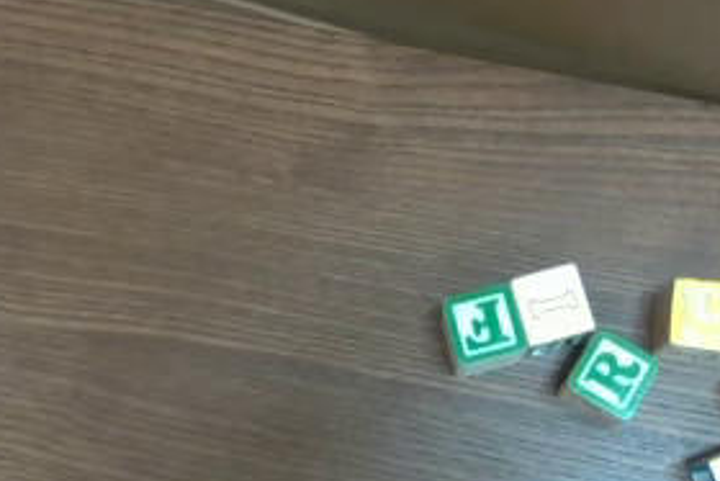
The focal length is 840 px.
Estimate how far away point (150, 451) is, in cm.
37.8
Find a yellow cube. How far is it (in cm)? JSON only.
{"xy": [700, 309], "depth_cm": 35.6}
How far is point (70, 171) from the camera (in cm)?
40.5
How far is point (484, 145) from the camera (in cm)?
40.5
